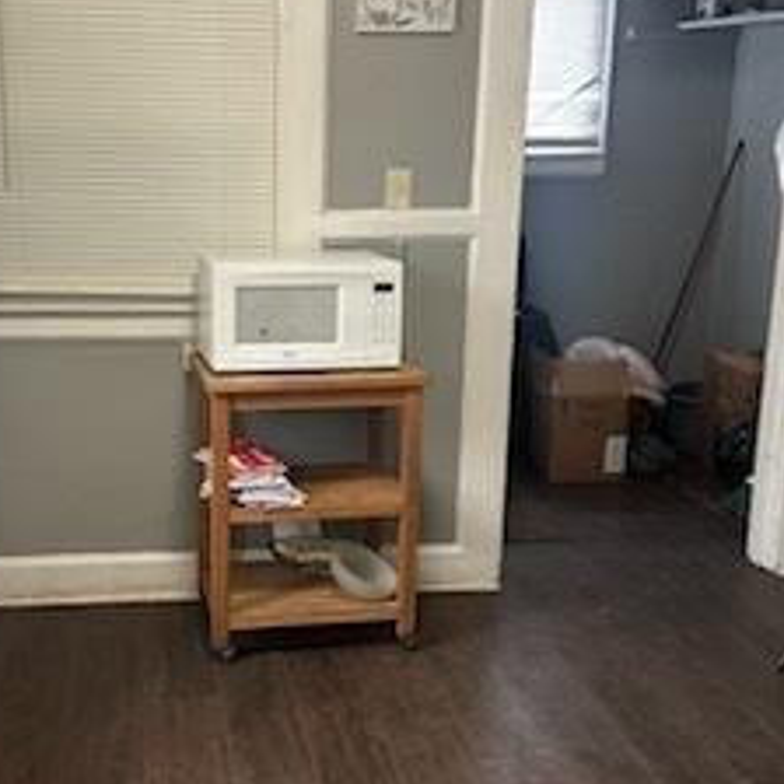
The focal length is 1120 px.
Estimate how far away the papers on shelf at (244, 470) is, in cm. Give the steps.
Opposite edges: (198, 488), (306, 494)
Actual size ≈ 29.8 cm
Size in the image = √((306 - 198)² + (494 - 488)²) = 108 px
Distance from the camera = focal length · actual size / size in the image = 1120 · 29.8 / 108 = 309.0 cm
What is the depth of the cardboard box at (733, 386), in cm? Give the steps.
Opposite edges: (732, 348), (732, 434)
Actual size ≈ 36.4 cm
Size in the image = 434 - 348 = 86 px
Distance from the camera = focal length · actual size / size in the image = 1120 · 36.4 / 86 = 474.0 cm
